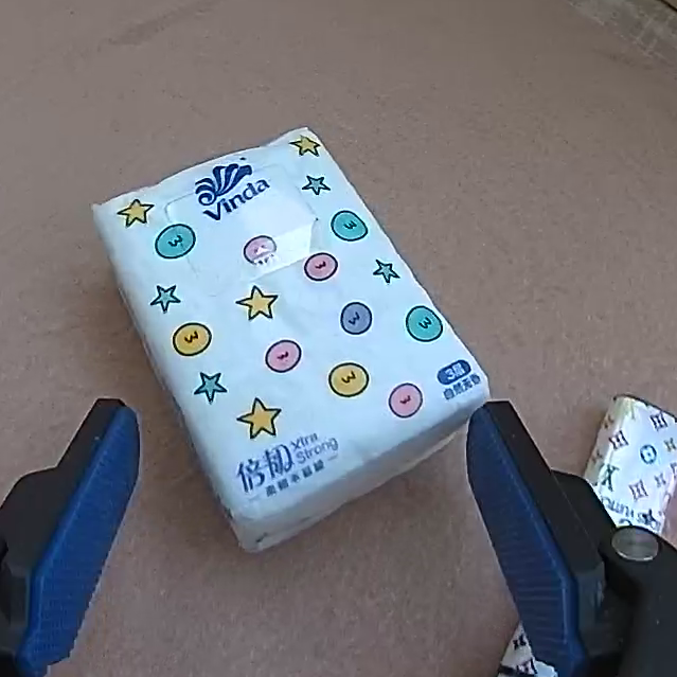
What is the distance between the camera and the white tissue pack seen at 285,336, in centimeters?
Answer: 11.8
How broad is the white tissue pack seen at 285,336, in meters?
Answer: 0.052
